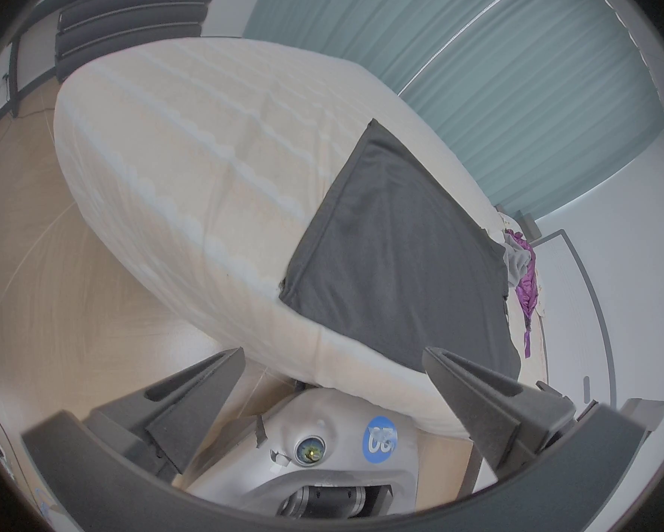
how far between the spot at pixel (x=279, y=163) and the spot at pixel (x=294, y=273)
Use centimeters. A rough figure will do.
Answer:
~12 cm
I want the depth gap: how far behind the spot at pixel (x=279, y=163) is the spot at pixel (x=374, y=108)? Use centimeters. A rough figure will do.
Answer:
~29 cm
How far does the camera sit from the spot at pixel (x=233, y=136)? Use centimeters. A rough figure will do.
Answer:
~17 cm
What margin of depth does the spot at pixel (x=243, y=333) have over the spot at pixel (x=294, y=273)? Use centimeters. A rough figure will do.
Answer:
~4 cm
